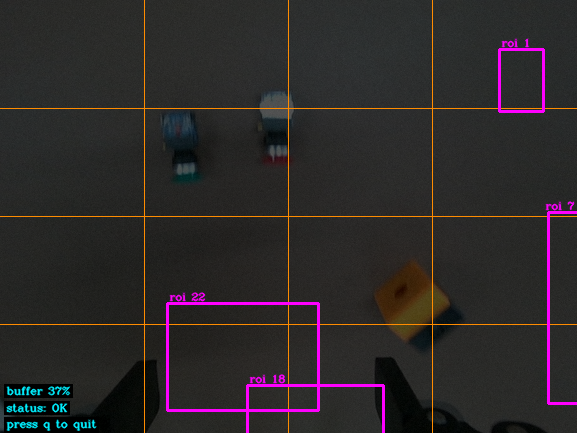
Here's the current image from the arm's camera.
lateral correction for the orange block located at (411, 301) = right: 15 cm
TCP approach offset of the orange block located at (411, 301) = 26 cm
